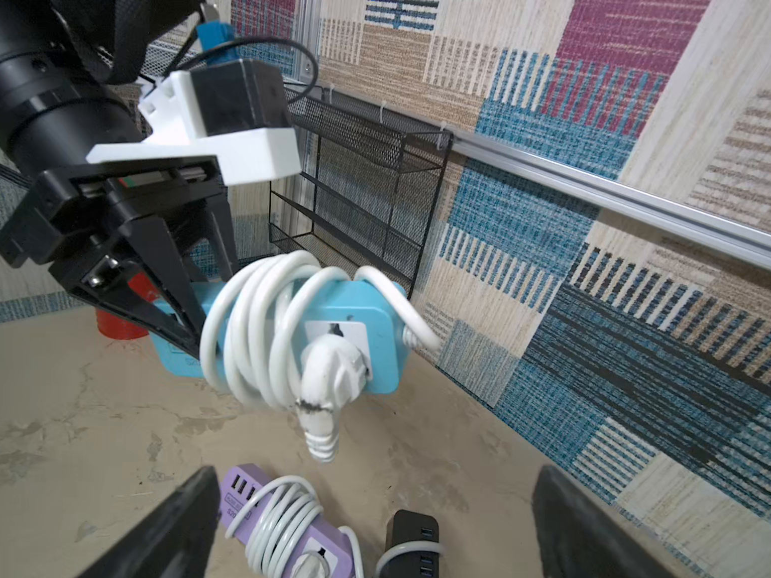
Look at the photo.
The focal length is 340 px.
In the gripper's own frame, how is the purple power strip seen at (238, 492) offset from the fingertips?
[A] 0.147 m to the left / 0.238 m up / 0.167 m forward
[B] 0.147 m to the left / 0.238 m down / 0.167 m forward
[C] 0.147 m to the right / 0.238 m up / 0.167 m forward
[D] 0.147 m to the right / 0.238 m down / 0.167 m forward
B
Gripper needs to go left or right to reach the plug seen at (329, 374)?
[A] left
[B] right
A
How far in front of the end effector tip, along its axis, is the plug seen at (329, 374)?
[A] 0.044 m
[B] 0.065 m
B
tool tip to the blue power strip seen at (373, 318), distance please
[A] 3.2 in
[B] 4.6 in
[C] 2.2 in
A
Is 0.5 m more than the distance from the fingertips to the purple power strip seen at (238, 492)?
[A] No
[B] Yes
B
